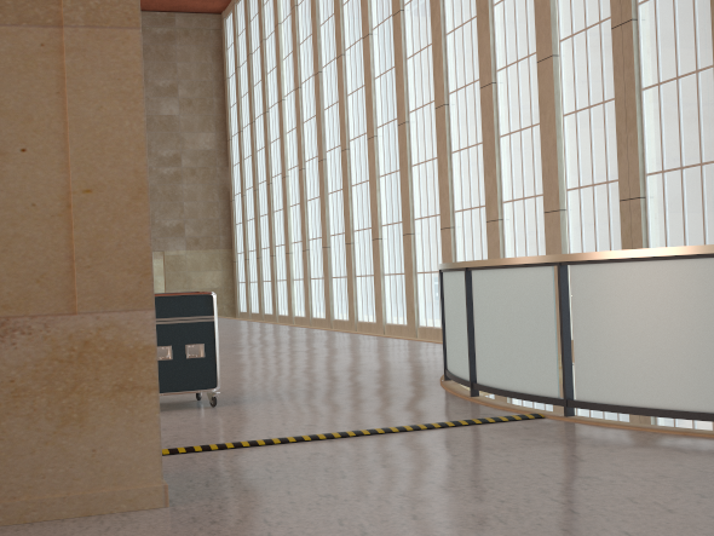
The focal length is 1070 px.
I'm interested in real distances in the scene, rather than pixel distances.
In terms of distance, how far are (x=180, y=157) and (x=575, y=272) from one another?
2069 inches

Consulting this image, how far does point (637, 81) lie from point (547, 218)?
184 inches

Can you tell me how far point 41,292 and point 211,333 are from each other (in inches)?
257

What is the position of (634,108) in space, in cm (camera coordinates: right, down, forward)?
(547, -314, 2091)

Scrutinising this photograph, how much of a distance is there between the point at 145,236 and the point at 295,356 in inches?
607

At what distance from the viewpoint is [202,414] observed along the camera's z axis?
1353 centimetres

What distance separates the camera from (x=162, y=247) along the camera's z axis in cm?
6148

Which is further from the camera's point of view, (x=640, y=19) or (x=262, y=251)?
(x=262, y=251)

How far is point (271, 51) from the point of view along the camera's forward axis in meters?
51.5

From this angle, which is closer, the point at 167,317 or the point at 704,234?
the point at 167,317

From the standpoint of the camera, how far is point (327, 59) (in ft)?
139

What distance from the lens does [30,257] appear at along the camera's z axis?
7.73m

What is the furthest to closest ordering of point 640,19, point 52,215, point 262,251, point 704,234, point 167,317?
point 262,251, point 640,19, point 704,234, point 167,317, point 52,215

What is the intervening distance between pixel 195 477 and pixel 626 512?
381 cm

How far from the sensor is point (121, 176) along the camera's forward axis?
25.9 ft

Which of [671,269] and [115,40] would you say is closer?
[115,40]

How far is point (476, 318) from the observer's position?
13.5m

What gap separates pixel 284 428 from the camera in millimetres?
11787

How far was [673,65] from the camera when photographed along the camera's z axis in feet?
65.1

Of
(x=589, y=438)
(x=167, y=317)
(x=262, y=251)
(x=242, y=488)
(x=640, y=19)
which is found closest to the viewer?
(x=242, y=488)

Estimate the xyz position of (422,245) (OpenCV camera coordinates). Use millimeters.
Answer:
(2038, -705, 32929)

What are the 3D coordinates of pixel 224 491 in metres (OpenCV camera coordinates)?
(-1.03, 1.75, 8.38)

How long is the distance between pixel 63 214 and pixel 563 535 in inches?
163
